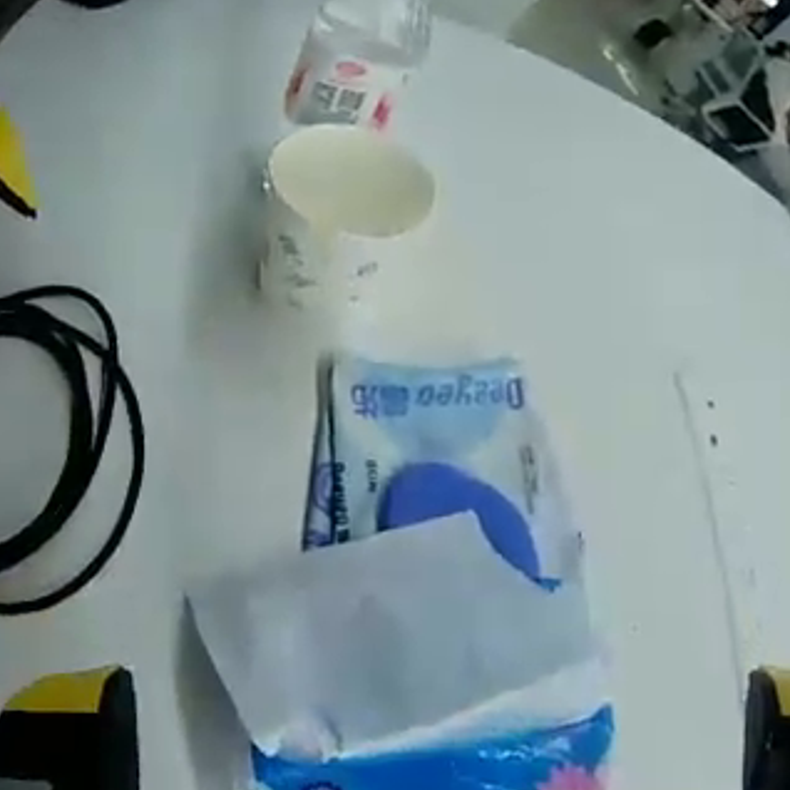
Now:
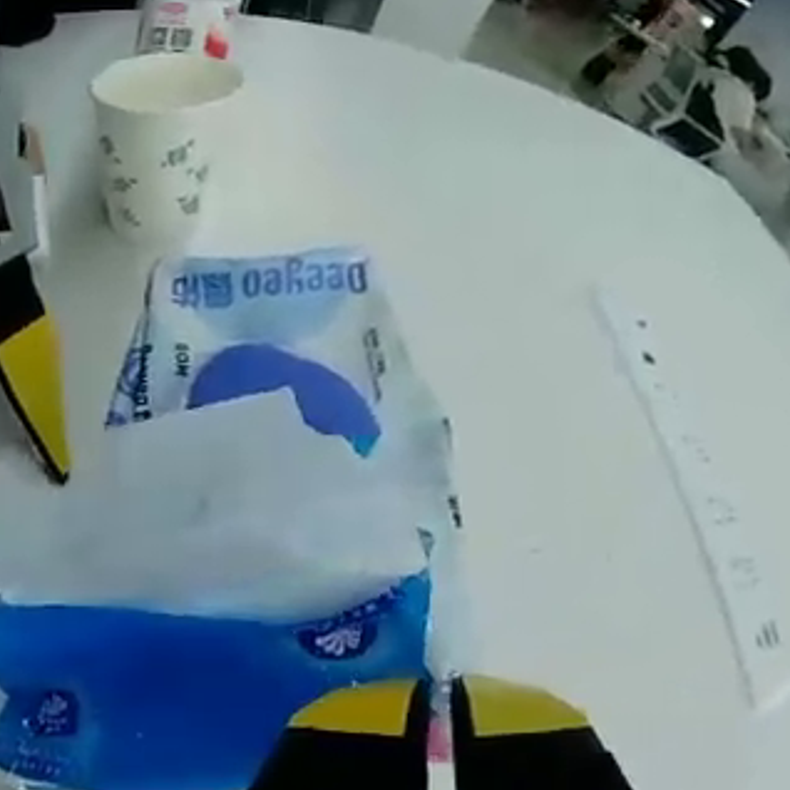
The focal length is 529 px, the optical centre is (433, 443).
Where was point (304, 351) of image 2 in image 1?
[473, 468]
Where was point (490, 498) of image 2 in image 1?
[597, 585]
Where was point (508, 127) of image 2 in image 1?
[608, 163]
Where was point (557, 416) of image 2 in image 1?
[646, 506]
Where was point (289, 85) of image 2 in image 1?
[408, 104]
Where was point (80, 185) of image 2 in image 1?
[219, 234]
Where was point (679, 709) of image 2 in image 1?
[698, 739]
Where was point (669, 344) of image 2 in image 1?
[731, 420]
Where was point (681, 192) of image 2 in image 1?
[749, 231]
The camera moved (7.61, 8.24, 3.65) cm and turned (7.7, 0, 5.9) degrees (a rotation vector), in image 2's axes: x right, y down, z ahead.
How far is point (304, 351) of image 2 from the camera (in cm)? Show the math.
In image 1: (473, 468)
Lens distortion: small
Corrected for the turn = (473, 468) rotated by (-7.7, 0, -5.9) degrees = (480, 536)
Disparity in y = 536 - 351 = 185 px
Pixels from centre = 536 - 443 = 93 px
Depth = (focal length * move down - pixels from centre * move ahead) / disparity = (529 * 8.24 - 93 * 3.65) / 185 = (4358.96 - 339.45) / 185 = 4019.51 / 185 = 21.7 cm
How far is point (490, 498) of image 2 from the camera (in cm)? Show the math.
In image 1: (597, 585)
Lens distortion: too large to triangulate
Depth by eye ~ 23.0 cm
